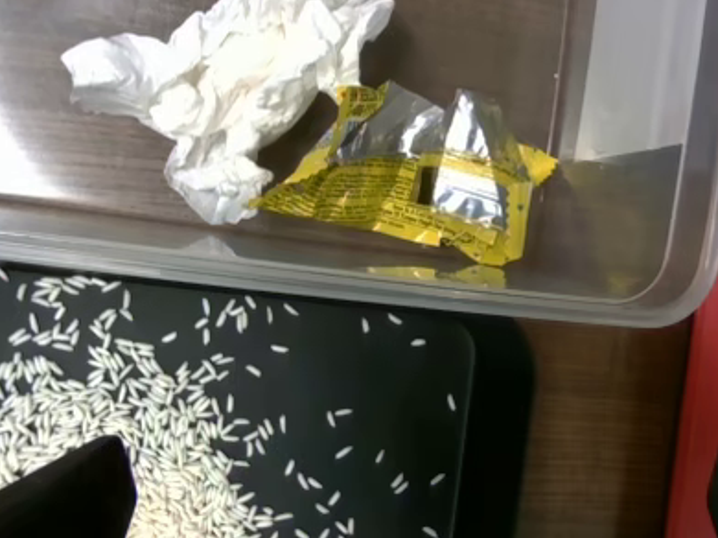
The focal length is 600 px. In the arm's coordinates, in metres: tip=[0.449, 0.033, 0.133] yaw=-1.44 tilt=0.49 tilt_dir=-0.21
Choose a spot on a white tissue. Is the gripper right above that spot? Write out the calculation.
White tissue: at (218, 87)
Spot straight below the gripper: (360, 345)
Error right in the image ≈ -0.049 m
Error up in the image ≈ 0.088 m
Image right, in the arm's axes = (cos(yaw), sin(yaw)) = (cos(-1.44), sin(-1.44)) = (0.130, -0.991)
Image up, in the arm's axes = (-sin(yaw), cos(yaw)) = (0.991, 0.130)
Move = error right × image right + error up × image up = -0.049 × (0.130, -0.991) + 0.088 × (0.991, 0.130) = (0.081, 0.060) m
New position = tip + move = (0.449, 0.033) + (0.081, 0.060) = (0.530, 0.093) m
Distance to move = √(0.081² + 0.060²) = 0.101 m
Lined up (within 0.02 m)? 0.101 ≥ 0.02, so no
